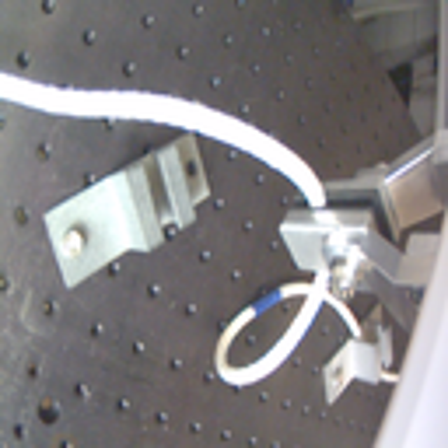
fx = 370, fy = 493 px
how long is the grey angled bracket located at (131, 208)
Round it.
~0.09 meters
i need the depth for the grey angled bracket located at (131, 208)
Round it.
~0.16 meters
